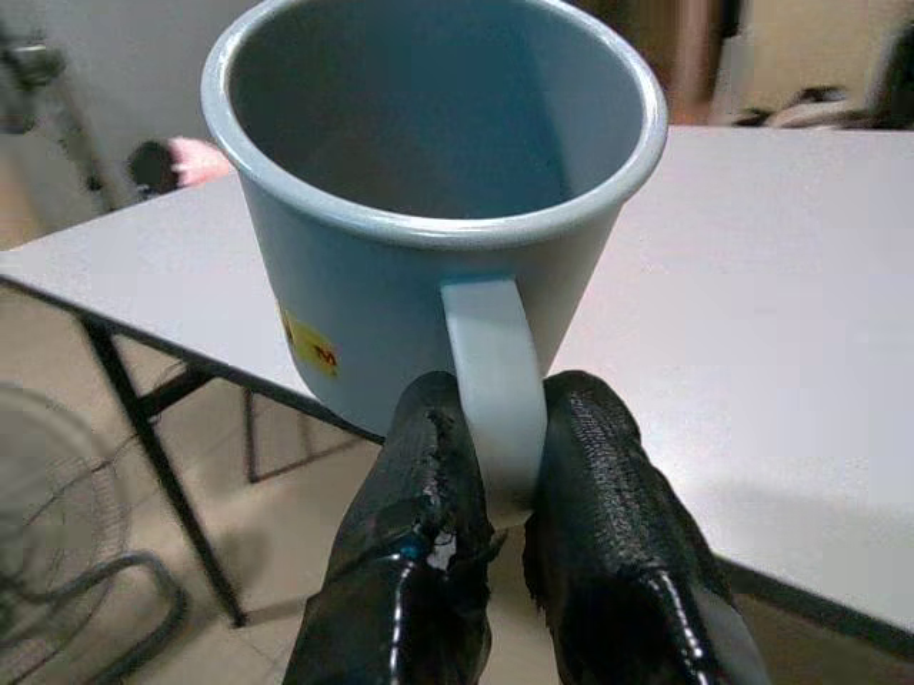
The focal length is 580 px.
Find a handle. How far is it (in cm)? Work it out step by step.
Position in the image: (500, 381)
Edge pixels: (481, 281), (525, 518)
Size in the image = √((525 − 481)² + (518 − 281)²) = 241 px
Real size ≈ 3.4 cm
Depth = focal length × real size ÷ size in the image = 580 × 3.4 ÷ 241 = 8.2 cm
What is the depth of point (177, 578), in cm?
96.3
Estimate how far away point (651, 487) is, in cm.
6.3
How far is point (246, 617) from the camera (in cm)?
88.6
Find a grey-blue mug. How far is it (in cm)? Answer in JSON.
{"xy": [467, 264], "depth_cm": 8.5}
